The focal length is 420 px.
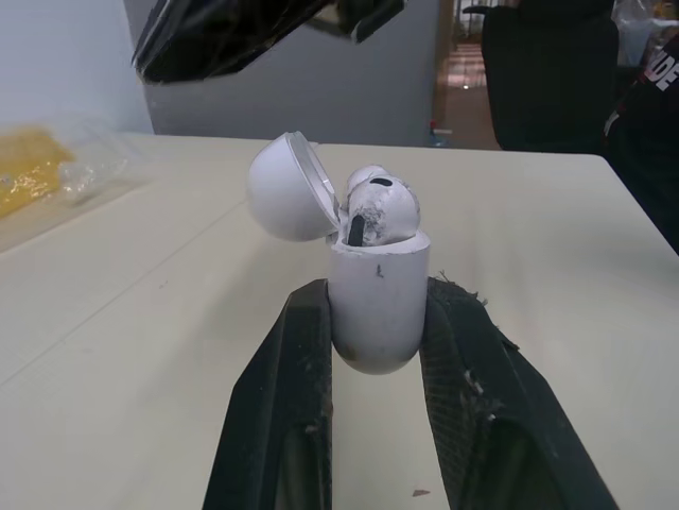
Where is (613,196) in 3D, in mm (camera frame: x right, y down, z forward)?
(274, -60, 412)

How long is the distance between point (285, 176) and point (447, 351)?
0.045m

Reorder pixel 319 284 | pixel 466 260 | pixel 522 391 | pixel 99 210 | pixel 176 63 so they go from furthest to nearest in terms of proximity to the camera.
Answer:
pixel 99 210 > pixel 466 260 > pixel 176 63 > pixel 319 284 > pixel 522 391

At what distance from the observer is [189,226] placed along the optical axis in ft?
1.328

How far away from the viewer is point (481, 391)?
0.204ft

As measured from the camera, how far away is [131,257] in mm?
357

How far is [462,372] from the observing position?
0.214 ft

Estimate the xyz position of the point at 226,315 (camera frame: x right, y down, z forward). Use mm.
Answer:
(-75, 39, 276)

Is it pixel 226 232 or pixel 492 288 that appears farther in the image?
pixel 226 232

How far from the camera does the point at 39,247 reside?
15.27 inches

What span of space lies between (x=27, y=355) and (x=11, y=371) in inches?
0.52

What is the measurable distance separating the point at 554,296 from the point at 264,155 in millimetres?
244

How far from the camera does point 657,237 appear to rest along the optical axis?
0.331 metres

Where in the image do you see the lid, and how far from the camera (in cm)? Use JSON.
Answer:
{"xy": [286, 190], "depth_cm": 8.3}

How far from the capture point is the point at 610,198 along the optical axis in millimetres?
406

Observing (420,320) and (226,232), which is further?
(226,232)

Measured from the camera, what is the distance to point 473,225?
365 mm
